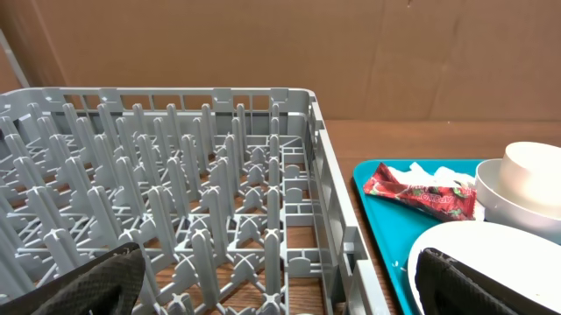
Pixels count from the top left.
Question: Would the centre of the photo get closer to the white cup if the white cup were nudged slightly leftward?
A) yes B) no
Answer: A

Question: Suppose the white cup gets flicked horizontally so it crosses the whole picture before leaving. Does it go right or left?
A) left B) right
Answer: A

Question: With pixel x increasing to the right, is the image centre's x minus the red snack wrapper's x-coordinate negative or positive?
A) negative B) positive
Answer: A

